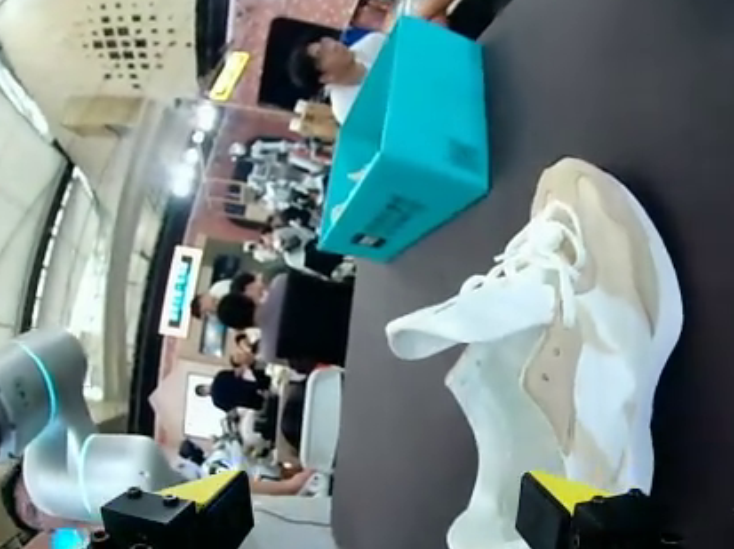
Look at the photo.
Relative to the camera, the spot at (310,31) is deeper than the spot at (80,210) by 0.761 metres.
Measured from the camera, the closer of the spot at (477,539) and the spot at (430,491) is the spot at (477,539).
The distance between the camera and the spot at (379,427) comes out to 0.621 metres.
